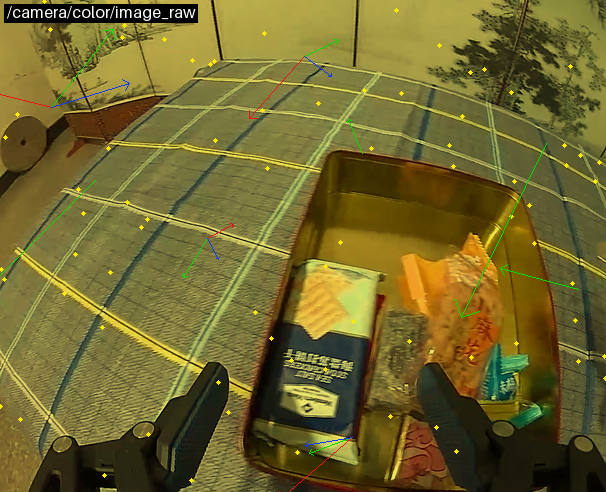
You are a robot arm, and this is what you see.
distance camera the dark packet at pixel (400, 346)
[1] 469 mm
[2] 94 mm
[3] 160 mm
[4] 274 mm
[3]
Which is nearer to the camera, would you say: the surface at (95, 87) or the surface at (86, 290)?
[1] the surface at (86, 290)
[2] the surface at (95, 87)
[1]
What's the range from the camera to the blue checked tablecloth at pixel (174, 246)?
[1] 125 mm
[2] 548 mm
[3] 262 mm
[3]
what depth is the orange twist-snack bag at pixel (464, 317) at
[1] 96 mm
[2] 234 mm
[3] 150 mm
[3]
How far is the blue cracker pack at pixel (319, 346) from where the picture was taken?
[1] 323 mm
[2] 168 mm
[2]
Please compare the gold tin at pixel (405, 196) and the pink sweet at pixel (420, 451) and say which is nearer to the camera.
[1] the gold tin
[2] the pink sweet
[2]
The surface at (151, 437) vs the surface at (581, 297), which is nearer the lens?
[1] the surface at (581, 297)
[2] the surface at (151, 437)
[2]
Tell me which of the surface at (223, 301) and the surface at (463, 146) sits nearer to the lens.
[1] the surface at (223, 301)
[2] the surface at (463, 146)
[1]
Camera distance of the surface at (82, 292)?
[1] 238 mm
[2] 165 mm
[1]
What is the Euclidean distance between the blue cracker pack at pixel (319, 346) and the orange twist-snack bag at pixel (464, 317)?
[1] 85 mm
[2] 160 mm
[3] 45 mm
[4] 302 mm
[1]
